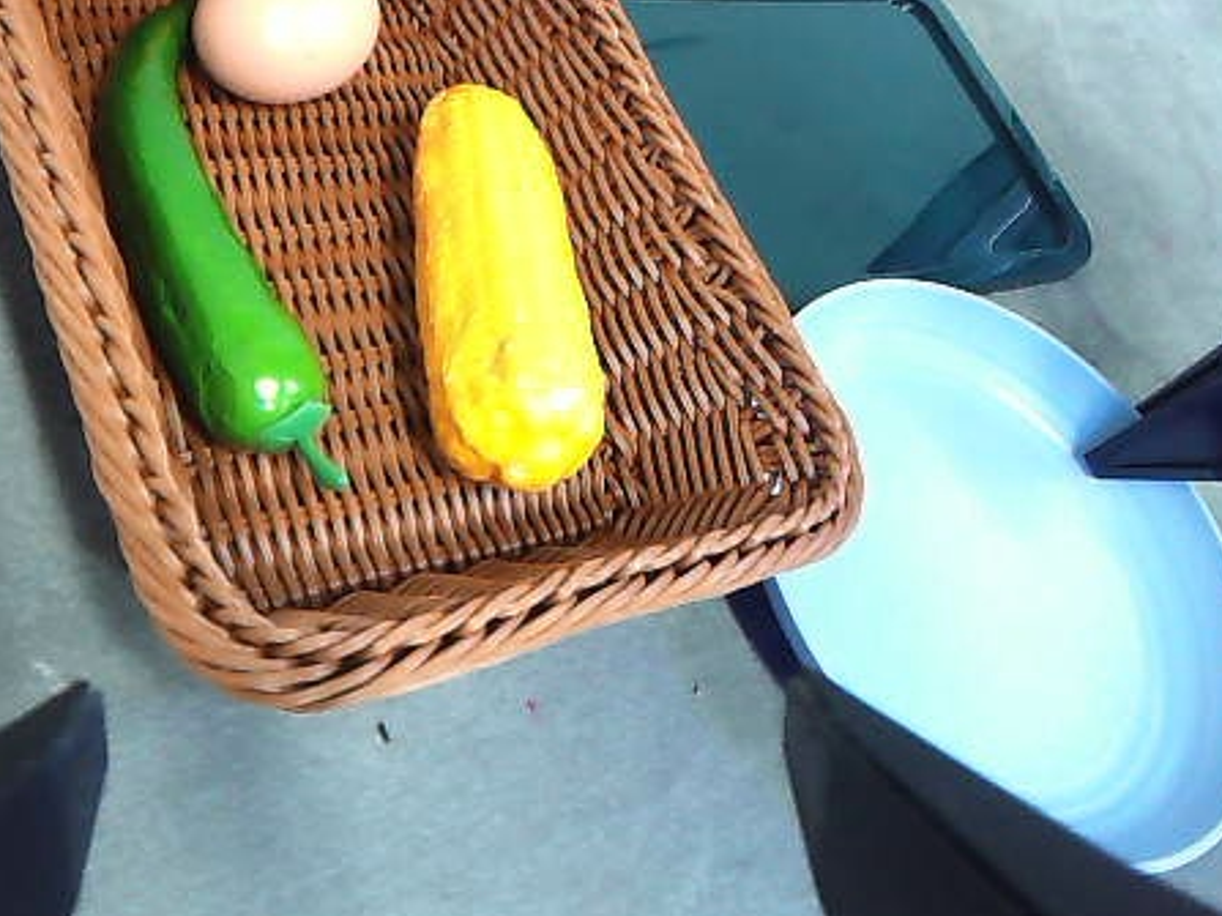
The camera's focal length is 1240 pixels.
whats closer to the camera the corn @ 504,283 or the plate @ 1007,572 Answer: The corn.
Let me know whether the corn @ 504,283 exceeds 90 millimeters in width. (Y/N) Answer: N.
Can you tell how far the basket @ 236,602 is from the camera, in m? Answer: Approx. 0.244 meters.
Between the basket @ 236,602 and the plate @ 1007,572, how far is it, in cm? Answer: Approx. 29.6 centimeters.
